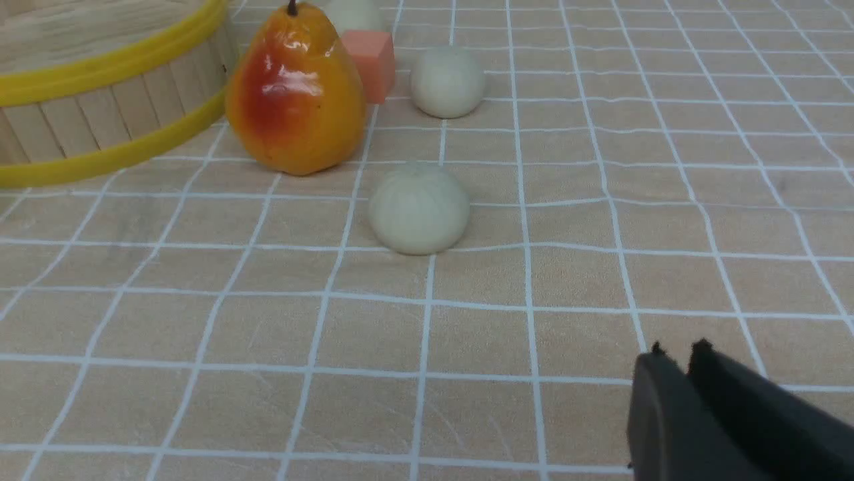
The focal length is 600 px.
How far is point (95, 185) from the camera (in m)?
0.358
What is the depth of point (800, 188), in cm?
35.2
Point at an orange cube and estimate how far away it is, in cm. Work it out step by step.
Position in the image: (369, 45)
Edge pixels: (362, 30), (389, 91)
Apparent span = sqrt((389 - 362)^2 + (91 - 30)^2) = 67 px
True span ≈ 4.6 cm
Depth = focal length * true span / apparent span = 600 * 4.6 / 67 = 41.2 cm
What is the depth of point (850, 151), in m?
0.380
